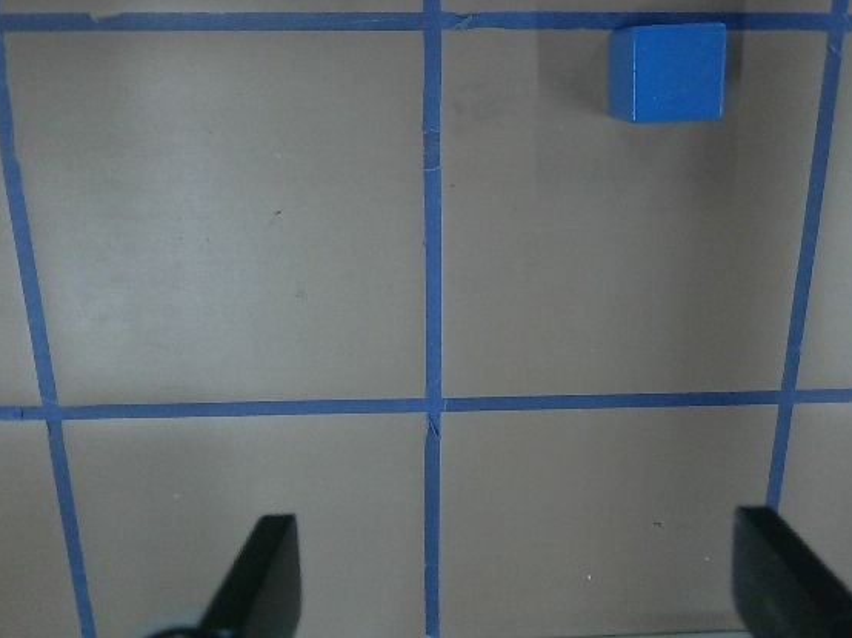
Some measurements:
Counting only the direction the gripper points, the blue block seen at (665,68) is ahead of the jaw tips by 23.0 cm.
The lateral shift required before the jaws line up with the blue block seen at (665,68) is 9.5 cm to the right.
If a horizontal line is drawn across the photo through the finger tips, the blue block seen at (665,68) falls above it.
